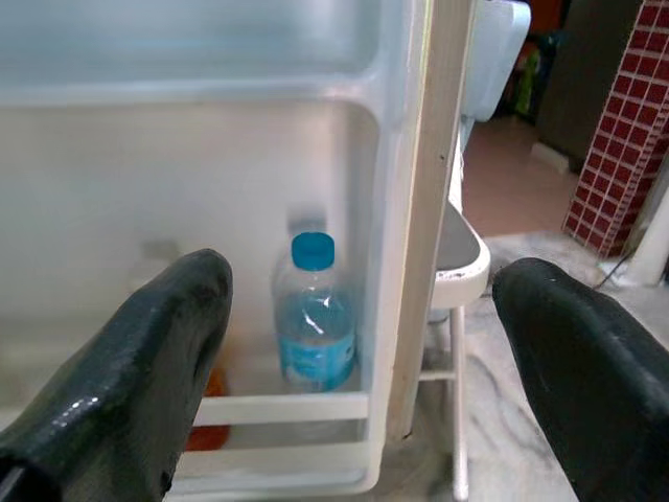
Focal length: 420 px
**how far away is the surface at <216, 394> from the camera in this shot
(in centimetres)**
Depth: 35.0 cm.

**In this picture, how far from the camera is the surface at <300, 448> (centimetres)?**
I'd say 32.3 cm.

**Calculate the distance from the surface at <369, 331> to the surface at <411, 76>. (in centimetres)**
Straight line: 14.9 cm.

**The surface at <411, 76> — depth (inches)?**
It's about 7.0 in away.

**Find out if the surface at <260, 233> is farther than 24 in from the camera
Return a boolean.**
False

